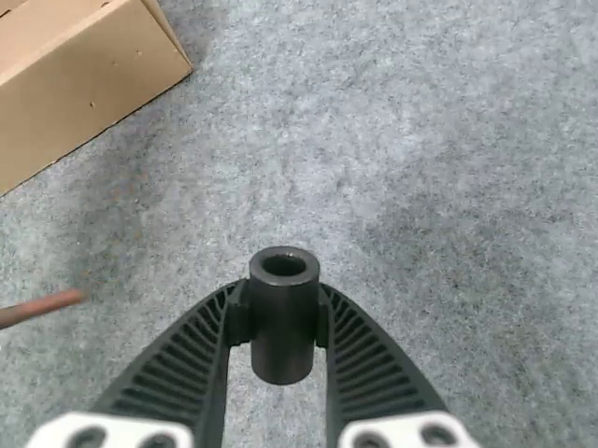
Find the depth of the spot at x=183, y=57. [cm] Around 27.6 centimetres
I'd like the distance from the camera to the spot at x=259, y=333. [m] Around 0.121 metres
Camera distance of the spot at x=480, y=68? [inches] Around 9.3 inches
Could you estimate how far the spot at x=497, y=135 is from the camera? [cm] Around 22.3 centimetres
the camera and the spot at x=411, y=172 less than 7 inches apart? No
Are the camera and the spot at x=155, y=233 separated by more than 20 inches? No
